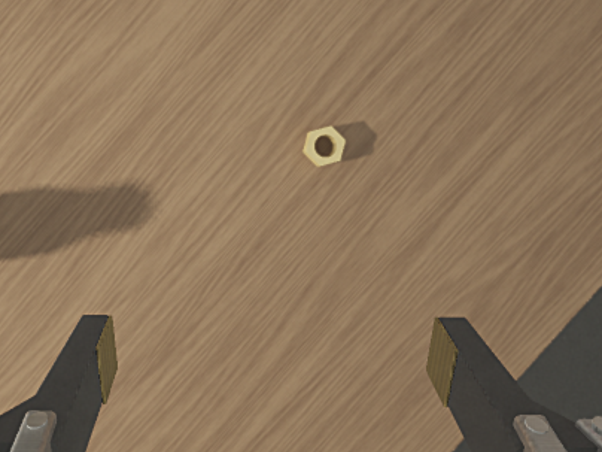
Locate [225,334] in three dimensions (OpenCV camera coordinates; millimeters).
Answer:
(-58, 82, 377)

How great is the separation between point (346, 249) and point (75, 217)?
0.205 meters

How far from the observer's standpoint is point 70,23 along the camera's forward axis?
33.2 centimetres

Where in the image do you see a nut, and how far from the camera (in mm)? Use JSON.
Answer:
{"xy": [336, 146], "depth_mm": 362}

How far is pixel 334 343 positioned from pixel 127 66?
260 mm

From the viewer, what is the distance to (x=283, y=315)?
38.2 cm

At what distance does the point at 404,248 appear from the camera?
0.389 meters

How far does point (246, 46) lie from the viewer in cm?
35.3

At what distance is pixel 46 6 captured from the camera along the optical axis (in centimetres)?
32.8

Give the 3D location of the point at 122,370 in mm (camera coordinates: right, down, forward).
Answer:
(-135, 109, 368)

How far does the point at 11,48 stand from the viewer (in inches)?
12.88

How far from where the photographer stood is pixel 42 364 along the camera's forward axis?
1.175 ft

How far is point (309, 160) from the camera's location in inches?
14.59
